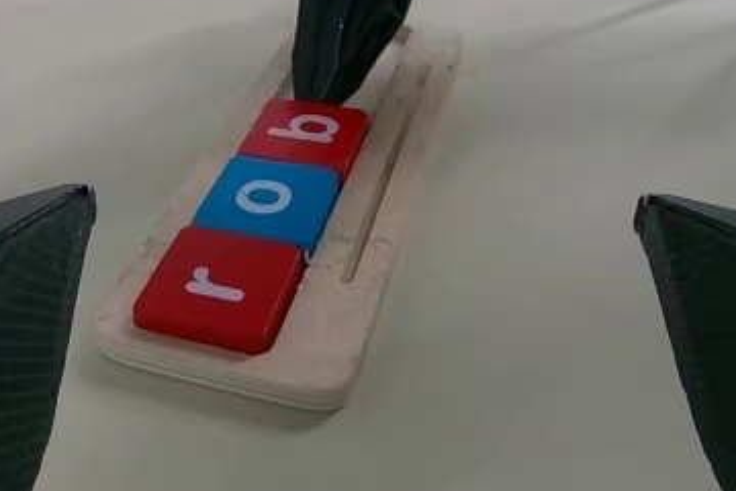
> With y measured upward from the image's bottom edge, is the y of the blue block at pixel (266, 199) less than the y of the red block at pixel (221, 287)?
no
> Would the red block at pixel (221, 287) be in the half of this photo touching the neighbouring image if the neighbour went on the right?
no
